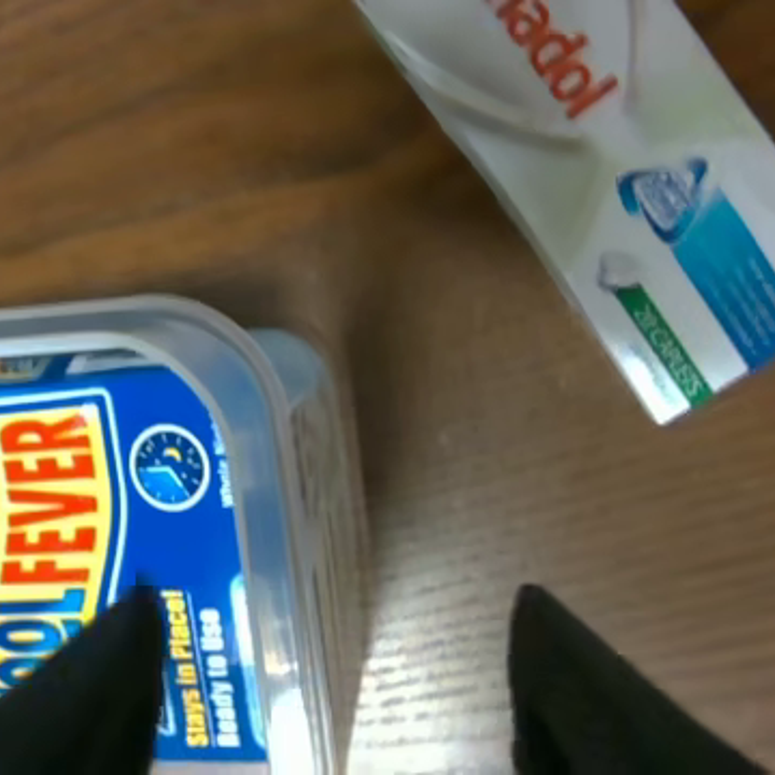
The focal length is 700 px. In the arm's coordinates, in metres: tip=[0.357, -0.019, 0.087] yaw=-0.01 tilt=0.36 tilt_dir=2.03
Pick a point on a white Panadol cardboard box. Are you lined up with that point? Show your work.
White Panadol cardboard box: pixel (580, 93)
Where the gripper would land: (398, 472)
Gap right in the picture ≈ 0.039 m
Gap up in the picture ≈ 0.090 m
Picture right, in the arm's axes = (cos(yaw), sin(yaw)) = (cos(-0.01), sin(-0.01)) = (1.000, -0.010)
Picture up, in the arm's axes = (-sin(yaw), cos(yaw)) = (0.010, 1.000)
Move = gap right · picture right + gap up · picture up = 0.039 · (1.000, -0.010) + 0.090 · (0.010, 1.000) = (0.040, 0.090) m
Target = tip + move = (0.357, -0.019) + (0.040, 0.090) = (0.397, 0.071) m
Distance to move = √(0.040² + 0.090²) = 0.098 m
Lined up (within 0.02 m)? 0.098 ≥ 0.02, so no
